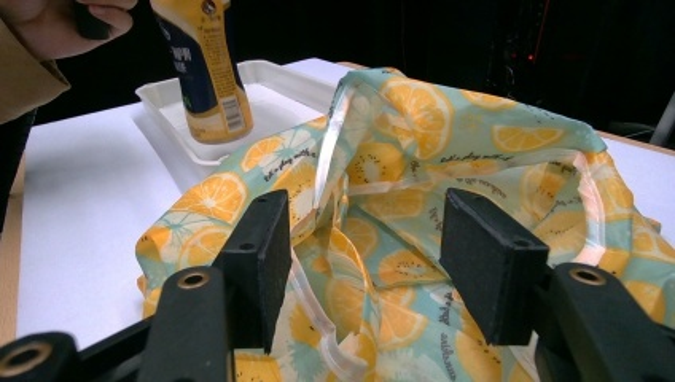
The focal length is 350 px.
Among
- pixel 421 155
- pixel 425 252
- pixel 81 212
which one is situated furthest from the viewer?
pixel 81 212

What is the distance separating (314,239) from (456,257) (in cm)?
10.1

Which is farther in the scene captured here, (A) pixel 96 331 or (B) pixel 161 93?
(B) pixel 161 93

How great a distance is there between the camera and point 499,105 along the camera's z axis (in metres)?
0.172

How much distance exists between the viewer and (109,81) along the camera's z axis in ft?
3.510

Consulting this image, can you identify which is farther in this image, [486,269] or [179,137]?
[179,137]

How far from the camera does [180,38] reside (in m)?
0.270

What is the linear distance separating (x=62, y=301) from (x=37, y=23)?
9.73 inches

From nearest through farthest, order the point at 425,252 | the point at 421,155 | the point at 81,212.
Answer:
1. the point at 421,155
2. the point at 425,252
3. the point at 81,212

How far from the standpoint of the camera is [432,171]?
8.13 inches

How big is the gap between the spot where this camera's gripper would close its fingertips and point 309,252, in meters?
0.078

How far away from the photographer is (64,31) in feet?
1.033

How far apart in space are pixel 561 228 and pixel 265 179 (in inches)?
6.62

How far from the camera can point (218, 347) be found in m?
0.050

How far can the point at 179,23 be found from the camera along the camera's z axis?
263 millimetres

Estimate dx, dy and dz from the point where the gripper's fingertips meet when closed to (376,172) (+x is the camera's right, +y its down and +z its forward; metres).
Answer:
(0.017, -0.019, 0.117)

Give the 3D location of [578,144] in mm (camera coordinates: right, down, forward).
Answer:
(116, -22, 165)

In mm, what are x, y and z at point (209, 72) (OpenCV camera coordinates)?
(-105, -98, 285)

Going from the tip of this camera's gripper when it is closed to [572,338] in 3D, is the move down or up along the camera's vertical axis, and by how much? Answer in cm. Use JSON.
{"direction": "down", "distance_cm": 1.8}

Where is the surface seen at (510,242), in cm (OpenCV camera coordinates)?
(3.6, 1.1, 7.1)

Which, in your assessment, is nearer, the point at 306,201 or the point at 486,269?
the point at 486,269

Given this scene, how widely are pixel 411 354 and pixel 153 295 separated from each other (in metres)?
0.125

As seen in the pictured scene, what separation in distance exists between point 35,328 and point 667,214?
448 millimetres

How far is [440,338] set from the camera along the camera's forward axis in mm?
168

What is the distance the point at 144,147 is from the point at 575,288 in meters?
0.466

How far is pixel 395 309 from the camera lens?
0.179 metres

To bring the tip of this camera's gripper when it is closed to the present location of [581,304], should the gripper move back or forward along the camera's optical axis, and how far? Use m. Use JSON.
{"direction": "back", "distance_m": 0.055}
